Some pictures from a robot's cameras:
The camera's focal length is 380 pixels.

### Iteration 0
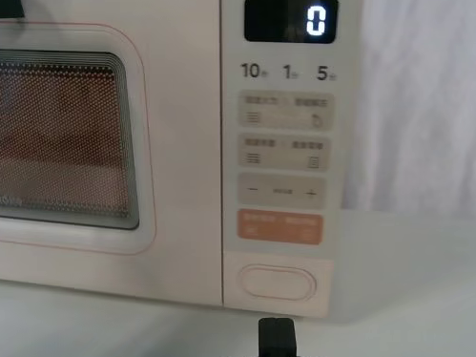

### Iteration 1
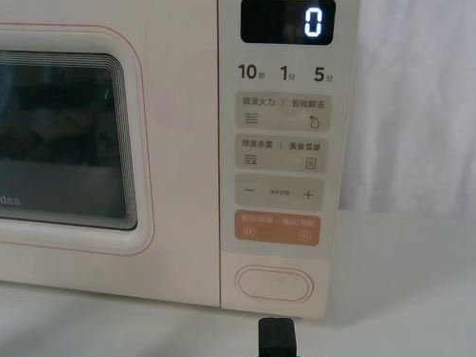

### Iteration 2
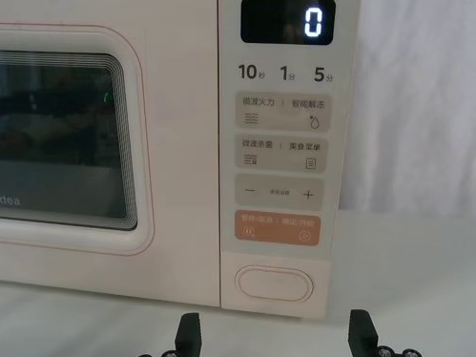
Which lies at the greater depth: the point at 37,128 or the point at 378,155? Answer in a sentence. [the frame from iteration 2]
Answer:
My answer is the point at 378,155.
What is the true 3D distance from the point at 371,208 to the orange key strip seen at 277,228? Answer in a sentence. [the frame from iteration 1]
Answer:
It's about 37.0 centimeters.
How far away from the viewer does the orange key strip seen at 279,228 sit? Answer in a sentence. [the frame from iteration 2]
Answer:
I'd estimate 25.7 centimeters.
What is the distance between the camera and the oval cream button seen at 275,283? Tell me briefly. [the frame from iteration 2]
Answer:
About 27.3 centimeters from the camera.
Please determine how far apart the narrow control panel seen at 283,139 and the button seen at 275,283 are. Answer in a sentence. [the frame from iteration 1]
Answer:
That's roughly 10.9 centimeters.
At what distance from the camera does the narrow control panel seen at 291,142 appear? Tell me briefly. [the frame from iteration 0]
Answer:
Roughly 23.6 centimeters.
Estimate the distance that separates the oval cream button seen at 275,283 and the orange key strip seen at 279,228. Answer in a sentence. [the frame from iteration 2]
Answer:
They're about 4.6 centimeters apart.
